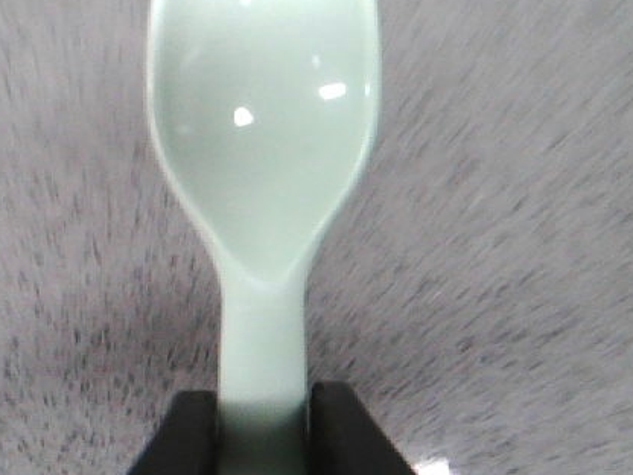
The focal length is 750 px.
Give me the depth of the surface at <186, 402>. Measure in cm. Format: JSON
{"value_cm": 10.7}
Checking: how far is the surface at <329, 175> from my camera right now in cm? Format: JSON
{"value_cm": 13.6}
How far back from the lens is the surface at <352, 366> in cm? Format: JSON
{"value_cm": 26.7}
Length of the straight line joining the surface at <416, 259> and the surface at <329, 175> in cm? Format: JSON
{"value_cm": 14.4}
How far away from the viewer does the surface at <405, 369> sit in cm? Format: JSON
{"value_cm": 26.9}
